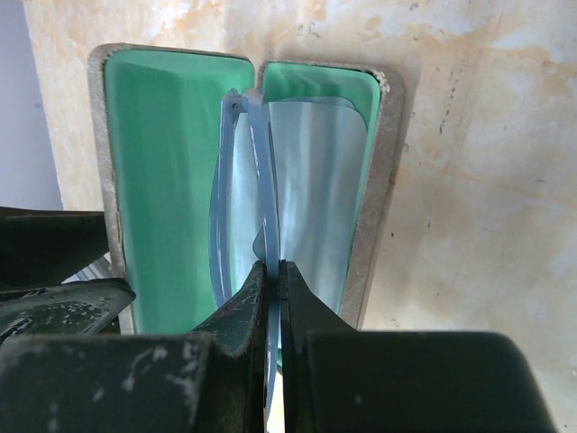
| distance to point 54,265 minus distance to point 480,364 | 14 cm |
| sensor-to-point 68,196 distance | 54 cm |
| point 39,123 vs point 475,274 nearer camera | point 475,274 |
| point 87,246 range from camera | 18 cm |
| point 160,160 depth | 14 cm |
